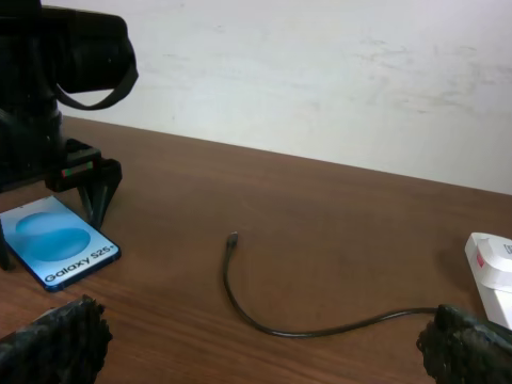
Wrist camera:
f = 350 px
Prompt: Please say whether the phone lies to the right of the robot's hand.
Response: no

